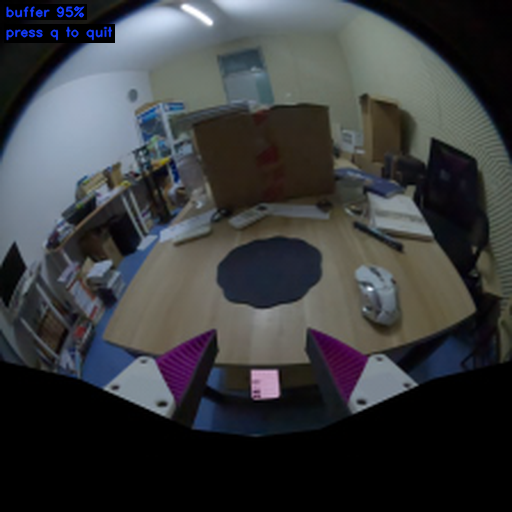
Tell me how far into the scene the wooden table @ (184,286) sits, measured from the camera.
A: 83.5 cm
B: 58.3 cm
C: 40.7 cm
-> C: 40.7 cm
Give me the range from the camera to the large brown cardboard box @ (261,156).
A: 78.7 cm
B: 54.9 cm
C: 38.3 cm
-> B: 54.9 cm
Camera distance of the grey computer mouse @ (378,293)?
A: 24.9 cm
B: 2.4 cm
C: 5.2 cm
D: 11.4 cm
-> A: 24.9 cm
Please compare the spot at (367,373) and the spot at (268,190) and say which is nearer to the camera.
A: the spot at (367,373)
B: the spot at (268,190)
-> A: the spot at (367,373)
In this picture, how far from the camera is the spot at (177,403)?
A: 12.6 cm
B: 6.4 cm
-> B: 6.4 cm
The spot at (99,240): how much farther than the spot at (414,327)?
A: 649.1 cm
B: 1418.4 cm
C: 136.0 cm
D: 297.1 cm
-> C: 136.0 cm
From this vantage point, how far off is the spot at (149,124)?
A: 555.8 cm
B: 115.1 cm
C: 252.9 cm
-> C: 252.9 cm
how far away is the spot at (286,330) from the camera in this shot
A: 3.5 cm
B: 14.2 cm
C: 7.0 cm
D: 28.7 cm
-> D: 28.7 cm
